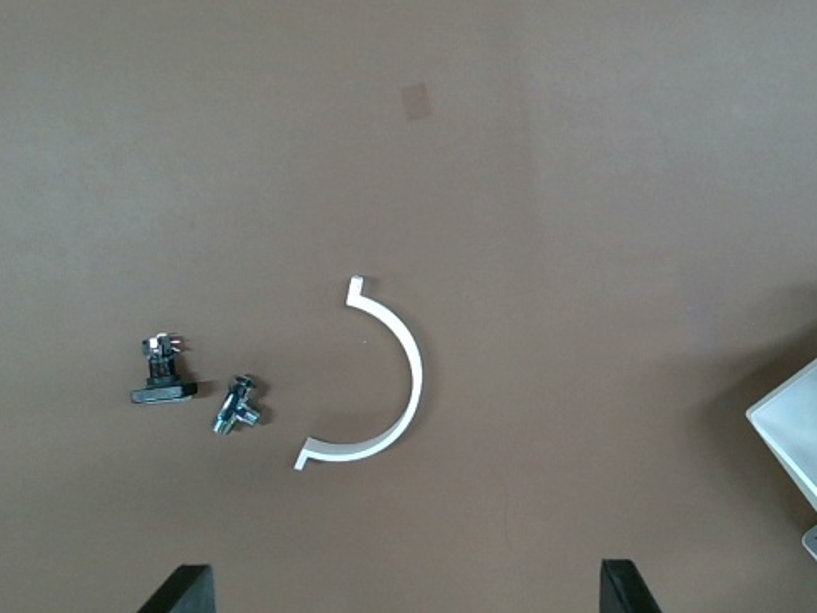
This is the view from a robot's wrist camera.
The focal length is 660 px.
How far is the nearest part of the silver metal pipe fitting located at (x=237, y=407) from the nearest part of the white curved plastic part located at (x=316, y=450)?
0.047 m

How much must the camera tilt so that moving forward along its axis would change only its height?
10 degrees

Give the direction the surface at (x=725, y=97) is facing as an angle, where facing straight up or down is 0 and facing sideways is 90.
0 degrees

